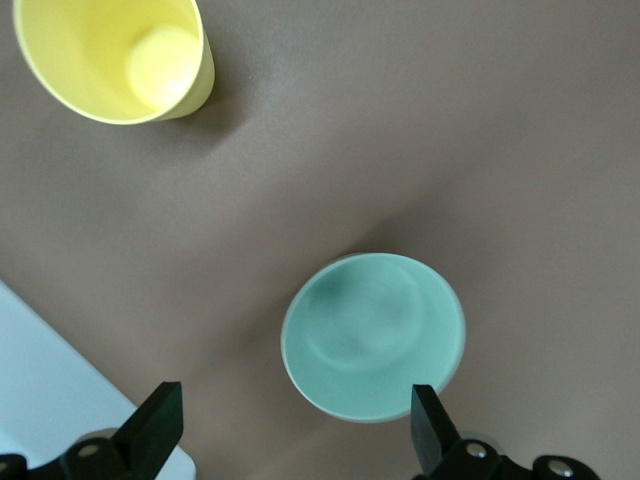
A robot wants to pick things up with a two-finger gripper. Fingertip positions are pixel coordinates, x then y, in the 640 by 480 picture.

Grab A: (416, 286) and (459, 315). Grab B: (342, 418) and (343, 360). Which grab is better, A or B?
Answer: B

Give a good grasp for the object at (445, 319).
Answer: [[387, 366], [413, 389]]

